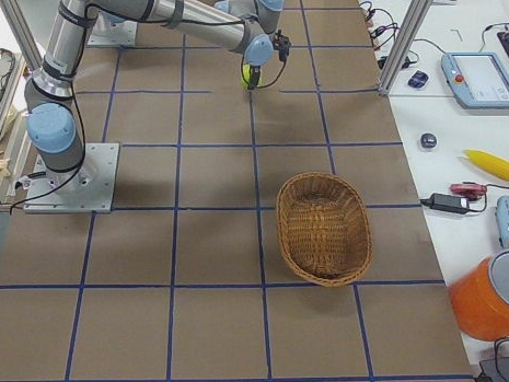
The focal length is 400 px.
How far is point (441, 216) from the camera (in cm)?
125.0
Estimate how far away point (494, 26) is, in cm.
170.6
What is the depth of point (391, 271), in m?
1.076
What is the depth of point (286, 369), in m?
0.955
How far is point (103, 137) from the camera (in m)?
1.313
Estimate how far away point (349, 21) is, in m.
1.623
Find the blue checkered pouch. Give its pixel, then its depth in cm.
(418, 79), 152.5 cm
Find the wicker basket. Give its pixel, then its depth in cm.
(324, 222), 113.3 cm
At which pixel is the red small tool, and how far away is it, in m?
(469, 189), 1.272 m
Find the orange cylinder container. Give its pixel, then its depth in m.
(507, 292), 0.911 m
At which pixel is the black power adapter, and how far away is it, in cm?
(444, 201), 125.8 cm
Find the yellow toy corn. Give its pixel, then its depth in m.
(502, 170), 1.297 m
